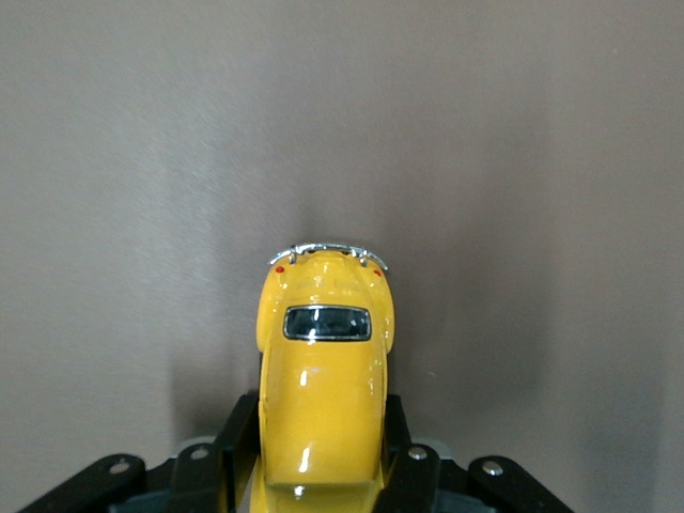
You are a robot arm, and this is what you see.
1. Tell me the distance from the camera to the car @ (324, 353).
12.6 centimeters
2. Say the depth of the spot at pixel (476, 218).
15.8 centimeters
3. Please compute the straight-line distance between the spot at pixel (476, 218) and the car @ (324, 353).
7.8 centimeters
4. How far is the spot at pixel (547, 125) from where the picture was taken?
15.8 centimeters
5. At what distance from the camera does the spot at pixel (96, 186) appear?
14.5 centimeters
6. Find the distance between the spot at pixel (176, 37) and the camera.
14.4 centimeters
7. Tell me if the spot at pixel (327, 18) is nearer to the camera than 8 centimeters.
no
